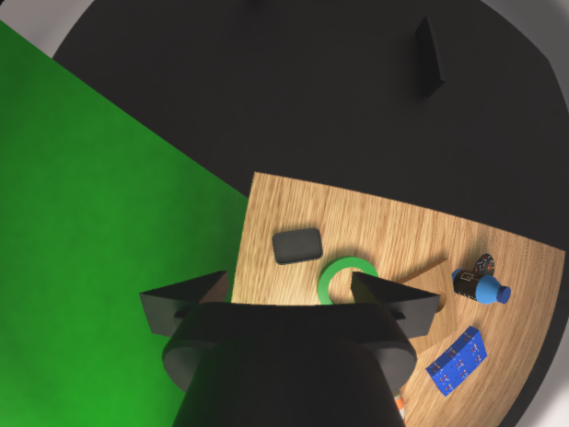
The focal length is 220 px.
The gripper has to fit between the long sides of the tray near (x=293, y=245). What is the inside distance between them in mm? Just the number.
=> 48
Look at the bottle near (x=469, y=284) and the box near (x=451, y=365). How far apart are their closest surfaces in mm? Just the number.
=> 117
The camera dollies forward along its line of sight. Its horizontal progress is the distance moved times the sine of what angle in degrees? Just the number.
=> 3
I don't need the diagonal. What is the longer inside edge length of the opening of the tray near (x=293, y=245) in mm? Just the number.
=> 75
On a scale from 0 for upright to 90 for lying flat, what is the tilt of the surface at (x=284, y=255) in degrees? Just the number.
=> 90
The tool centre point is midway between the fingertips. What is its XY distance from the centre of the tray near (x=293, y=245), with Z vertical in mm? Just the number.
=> 14
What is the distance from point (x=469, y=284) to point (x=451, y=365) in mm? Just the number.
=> 211
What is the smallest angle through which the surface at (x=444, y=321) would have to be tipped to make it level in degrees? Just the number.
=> 0
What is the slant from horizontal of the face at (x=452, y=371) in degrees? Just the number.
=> 0
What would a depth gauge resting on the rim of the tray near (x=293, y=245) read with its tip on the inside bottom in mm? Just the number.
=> 8
